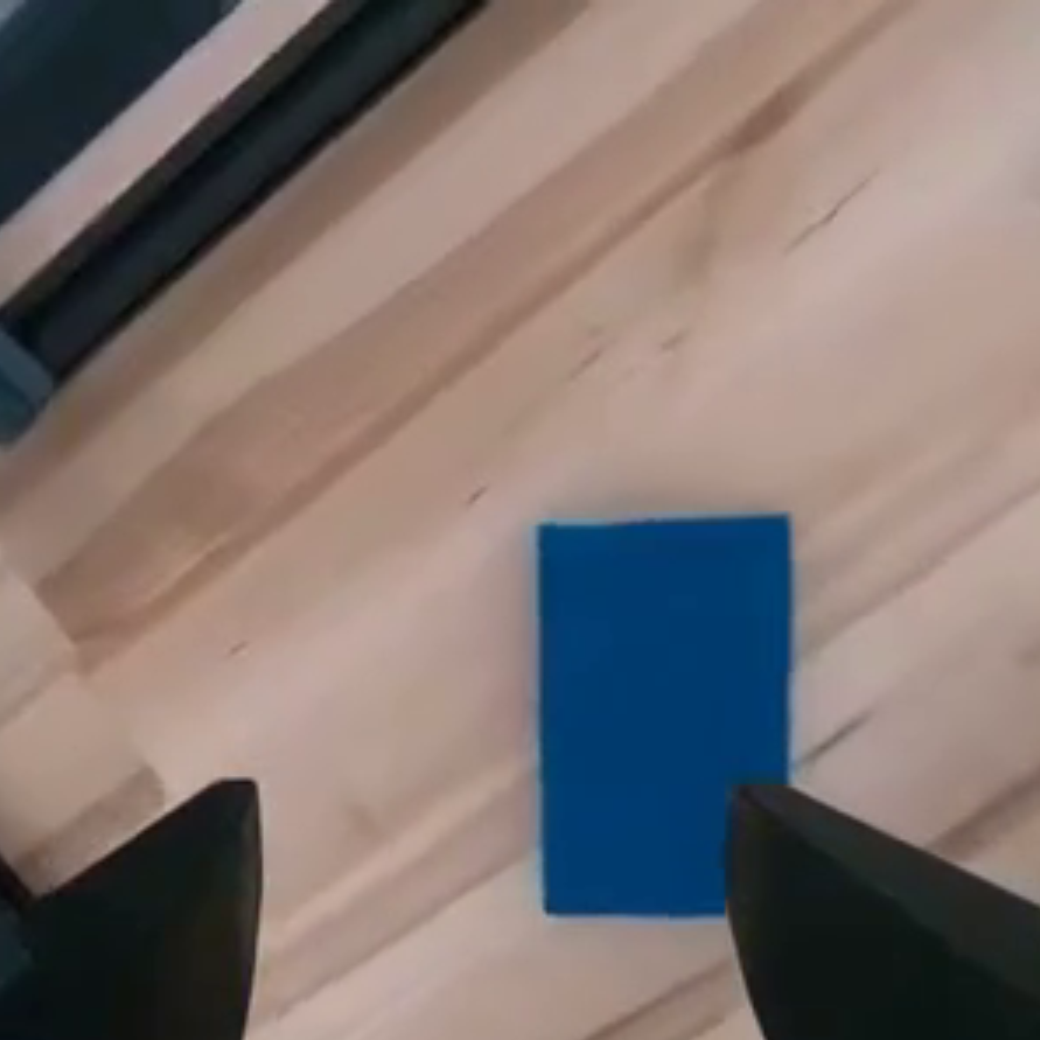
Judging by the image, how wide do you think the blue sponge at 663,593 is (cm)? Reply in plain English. Width-wise, the blue sponge at 663,593 comes in at 6.3 cm.
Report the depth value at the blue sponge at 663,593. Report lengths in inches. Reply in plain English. Measured from the camera, the blue sponge at 663,593 is 11.2 in away.
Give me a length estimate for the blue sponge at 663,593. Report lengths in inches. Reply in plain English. The span of the blue sponge at 663,593 along its longest direction is 4.0 in.
